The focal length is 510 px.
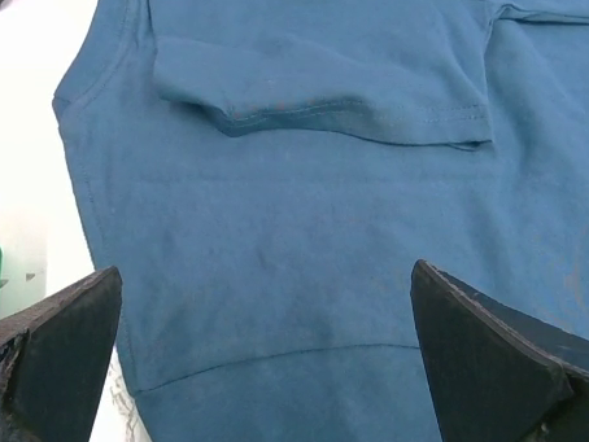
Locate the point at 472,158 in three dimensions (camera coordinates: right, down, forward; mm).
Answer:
(89, -31, 258)

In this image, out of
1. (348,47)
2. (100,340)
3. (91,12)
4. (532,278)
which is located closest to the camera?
(100,340)

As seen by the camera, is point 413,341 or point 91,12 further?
point 91,12

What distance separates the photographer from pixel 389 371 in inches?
8.24

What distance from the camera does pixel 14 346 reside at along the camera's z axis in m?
0.087

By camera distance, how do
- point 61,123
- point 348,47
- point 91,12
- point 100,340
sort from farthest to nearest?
point 91,12, point 348,47, point 61,123, point 100,340

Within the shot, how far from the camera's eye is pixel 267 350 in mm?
211

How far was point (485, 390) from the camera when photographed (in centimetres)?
10.2

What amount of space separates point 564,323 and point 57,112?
0.269m

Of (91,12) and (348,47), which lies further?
(91,12)

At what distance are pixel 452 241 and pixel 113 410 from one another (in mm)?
165

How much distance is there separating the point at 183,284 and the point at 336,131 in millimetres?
109

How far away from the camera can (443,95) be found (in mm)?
267

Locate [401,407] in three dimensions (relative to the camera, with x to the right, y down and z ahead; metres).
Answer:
(0.042, 0.074, 0.203)

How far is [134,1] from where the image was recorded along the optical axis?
0.307m

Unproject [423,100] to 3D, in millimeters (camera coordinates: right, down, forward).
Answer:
(66, -62, 265)

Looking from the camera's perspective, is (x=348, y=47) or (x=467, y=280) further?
(x=348, y=47)

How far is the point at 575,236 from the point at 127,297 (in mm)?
207

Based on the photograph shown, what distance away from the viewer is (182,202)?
24.2cm

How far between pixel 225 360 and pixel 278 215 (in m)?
0.072

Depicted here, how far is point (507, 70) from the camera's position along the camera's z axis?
0.287 meters

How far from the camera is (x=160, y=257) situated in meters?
0.229

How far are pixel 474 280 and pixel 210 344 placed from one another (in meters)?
0.120
